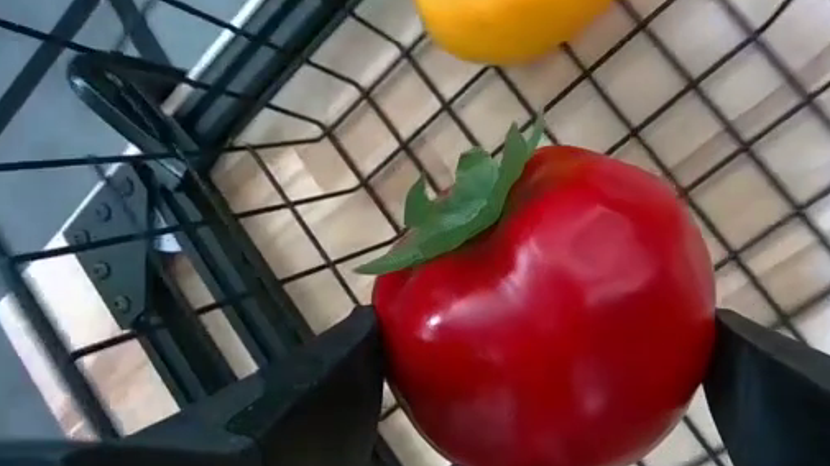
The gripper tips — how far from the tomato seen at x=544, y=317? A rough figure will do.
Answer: ~3 centimetres
